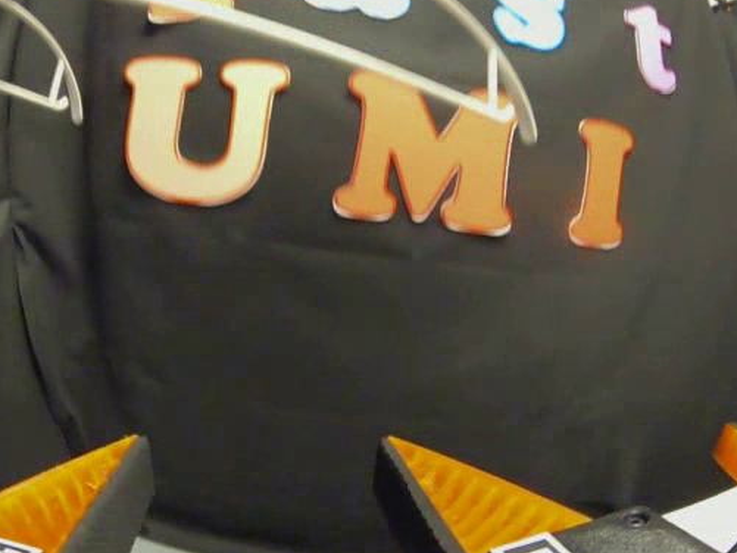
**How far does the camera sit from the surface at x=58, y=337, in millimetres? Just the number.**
851

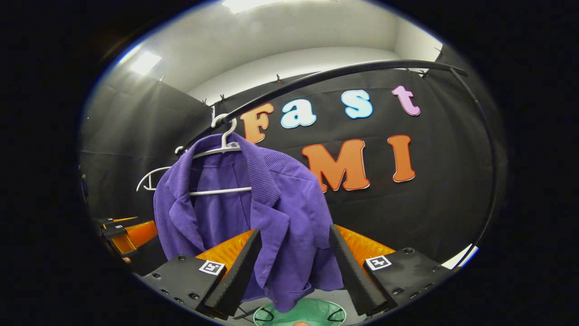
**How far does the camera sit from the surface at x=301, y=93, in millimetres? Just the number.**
959

